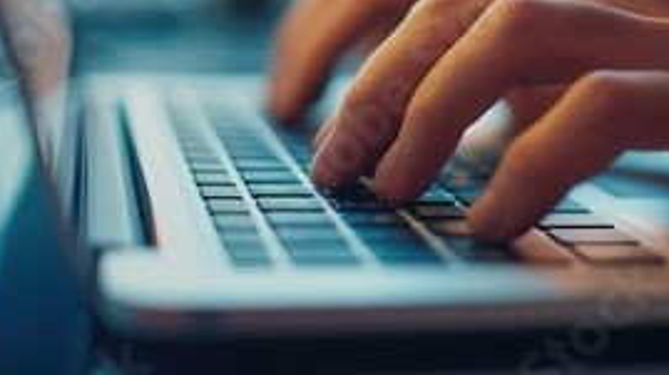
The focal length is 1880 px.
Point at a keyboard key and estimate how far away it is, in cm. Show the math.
Pixel: (618, 254)
Endpoints: (575, 249), (662, 257)
Size in the image = sqrt((662 - 575)^2 + (257 - 249)^2) = 87 px
True size ≈ 2.2 cm
Distance = focal length * true size / size in the image = 1880 * 2.2 / 87 = 47.5 cm
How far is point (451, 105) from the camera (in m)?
0.50
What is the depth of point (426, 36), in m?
0.54
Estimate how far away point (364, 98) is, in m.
0.53
